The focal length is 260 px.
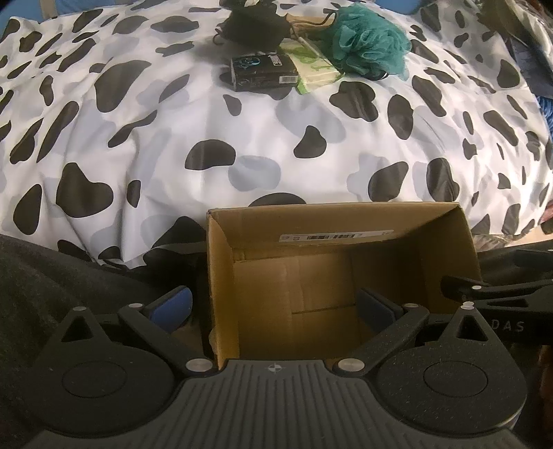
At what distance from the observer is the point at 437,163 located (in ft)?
0.927

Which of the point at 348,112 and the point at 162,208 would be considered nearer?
the point at 162,208

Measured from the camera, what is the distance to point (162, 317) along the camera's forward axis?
10.4cm

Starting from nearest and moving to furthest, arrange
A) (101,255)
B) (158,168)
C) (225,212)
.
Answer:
1. (225,212)
2. (158,168)
3. (101,255)

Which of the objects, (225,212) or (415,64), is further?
(415,64)

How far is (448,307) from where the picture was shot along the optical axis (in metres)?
0.246

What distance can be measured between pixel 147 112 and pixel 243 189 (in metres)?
0.139

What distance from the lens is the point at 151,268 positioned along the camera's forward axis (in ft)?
0.895

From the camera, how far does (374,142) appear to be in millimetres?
268

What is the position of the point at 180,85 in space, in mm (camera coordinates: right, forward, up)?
(-108, 250, 168)

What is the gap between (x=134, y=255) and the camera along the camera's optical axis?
23.7 centimetres

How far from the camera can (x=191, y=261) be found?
29.9cm

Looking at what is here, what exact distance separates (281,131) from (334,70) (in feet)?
0.394

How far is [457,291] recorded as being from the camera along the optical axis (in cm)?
14.7

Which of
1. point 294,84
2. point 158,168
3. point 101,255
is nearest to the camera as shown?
point 158,168

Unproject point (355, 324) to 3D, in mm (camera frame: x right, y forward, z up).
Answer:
(115, 333, -133)

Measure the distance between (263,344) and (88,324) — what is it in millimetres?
277

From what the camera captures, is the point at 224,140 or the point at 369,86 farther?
the point at 369,86

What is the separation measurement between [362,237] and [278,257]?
0.405ft

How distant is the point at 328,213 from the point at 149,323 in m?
0.165

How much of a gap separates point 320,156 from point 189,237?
0.538 ft

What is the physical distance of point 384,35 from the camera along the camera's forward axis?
23.3 cm

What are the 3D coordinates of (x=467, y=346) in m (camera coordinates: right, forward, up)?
(0.059, 0.056, -0.035)
